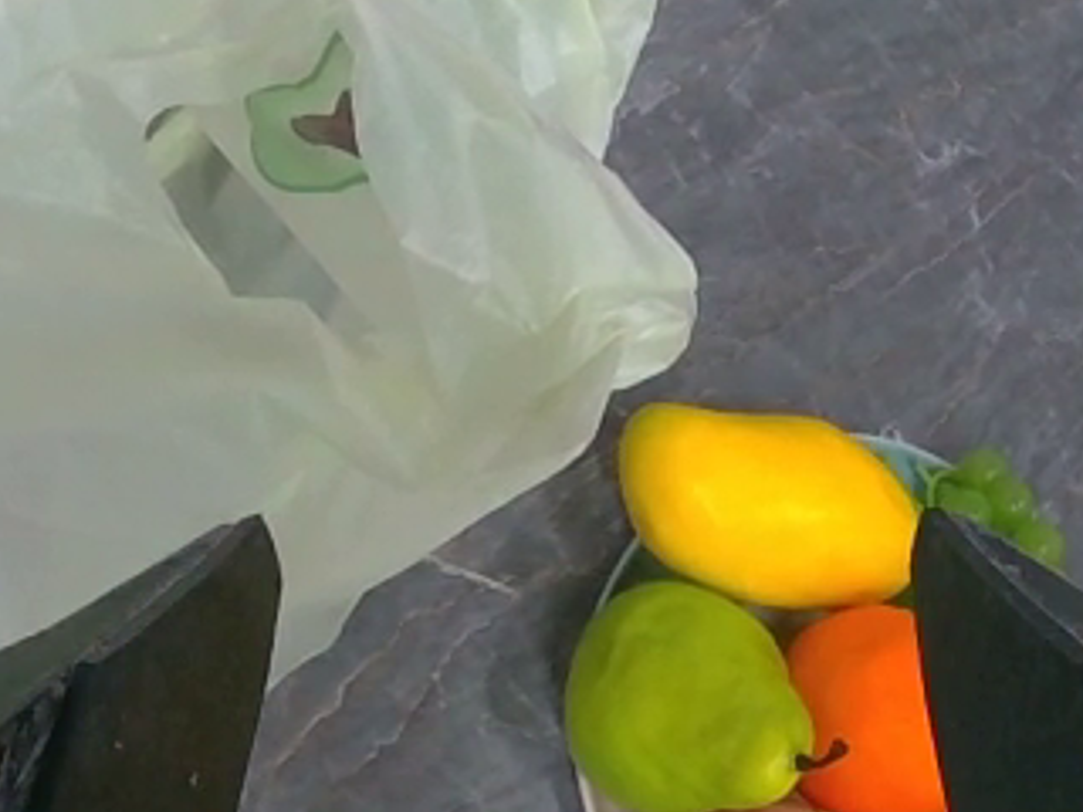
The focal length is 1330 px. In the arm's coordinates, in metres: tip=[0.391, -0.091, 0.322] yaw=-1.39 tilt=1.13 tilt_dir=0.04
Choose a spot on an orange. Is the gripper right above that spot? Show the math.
Orange: pixel (851, 664)
Where the gripper would land: (323, 640)
Gap right in the image ≈ 0.159 m
Gap up in the image ≈ -0.008 m
Image right, in the arm's axes = (cos(yaw), sin(yaw)) = (cos(-1.39), sin(-1.39)) = (0.180, -0.984)
Image up, in the arm's axes = (-sin(yaw), cos(yaw)) = (0.984, 0.180)
Move = gap right * image right + gap up * image up = 0.159 * (0.180, -0.984) + (-0.008) * (0.984, 0.180) = (0.021, -0.158) m
New position = tip + move = (0.391, -0.091) + (0.021, -0.158) = (0.412, -0.249) m
Distance to move = sqrt(0.021^2 + (-0.158)^2) = 0.159 m
Lined up (within 0.02 m)? 0.159 >= 0.02, so no
